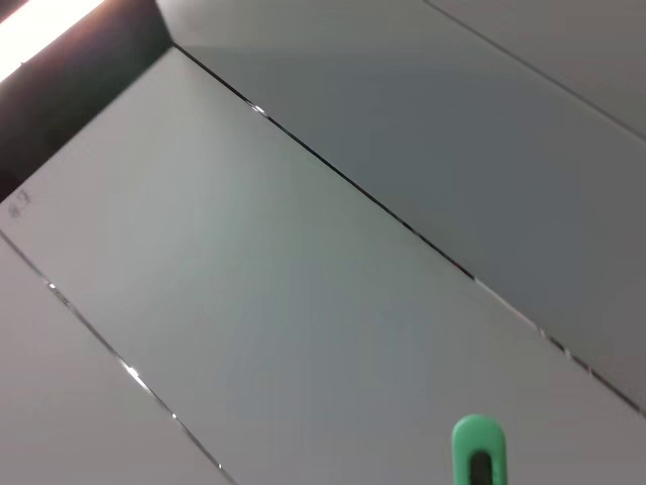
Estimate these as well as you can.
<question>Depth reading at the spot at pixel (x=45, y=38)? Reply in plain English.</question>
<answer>94.6 inches from the camera.</answer>
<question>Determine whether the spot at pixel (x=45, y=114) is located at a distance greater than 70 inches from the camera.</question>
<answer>yes</answer>
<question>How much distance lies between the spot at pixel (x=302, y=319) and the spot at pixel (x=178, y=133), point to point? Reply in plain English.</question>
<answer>They're about 14.0 inches apart.</answer>
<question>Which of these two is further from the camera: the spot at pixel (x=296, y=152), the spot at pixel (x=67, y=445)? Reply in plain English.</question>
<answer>It would be the spot at pixel (x=296, y=152).</answer>
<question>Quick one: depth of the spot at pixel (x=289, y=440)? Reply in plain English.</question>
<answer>Estimated at 30.9 inches.</answer>
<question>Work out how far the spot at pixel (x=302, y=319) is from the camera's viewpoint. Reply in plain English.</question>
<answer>I'd estimate 33.0 inches.</answer>
